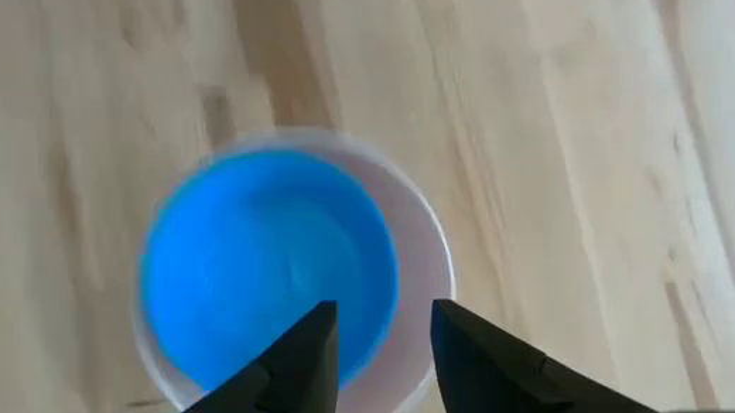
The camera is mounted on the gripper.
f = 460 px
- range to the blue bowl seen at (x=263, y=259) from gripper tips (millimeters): 150
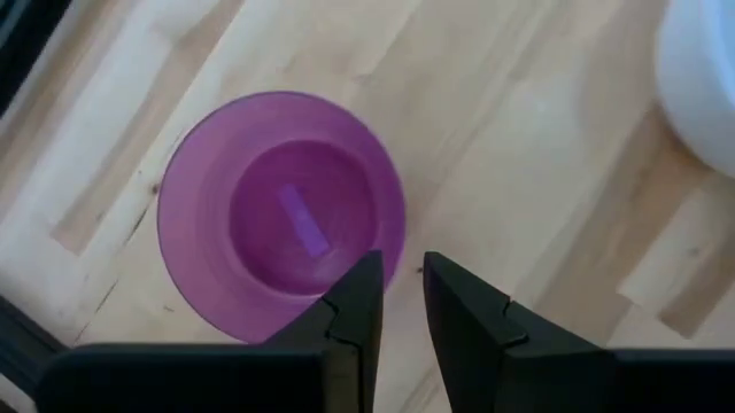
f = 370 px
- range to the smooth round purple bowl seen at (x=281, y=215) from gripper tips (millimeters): 128
